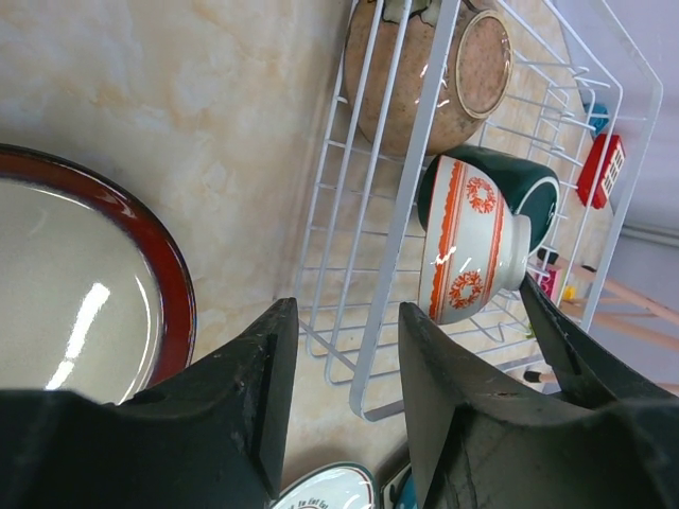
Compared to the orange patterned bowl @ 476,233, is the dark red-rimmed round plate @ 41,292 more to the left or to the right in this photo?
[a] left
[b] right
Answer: [a] left
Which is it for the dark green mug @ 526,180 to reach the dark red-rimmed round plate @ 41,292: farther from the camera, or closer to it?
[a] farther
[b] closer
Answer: [b] closer
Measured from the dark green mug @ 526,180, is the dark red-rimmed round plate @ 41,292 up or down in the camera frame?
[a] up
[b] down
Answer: [b] down
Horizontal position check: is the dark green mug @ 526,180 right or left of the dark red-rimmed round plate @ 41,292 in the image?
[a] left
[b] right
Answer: [b] right
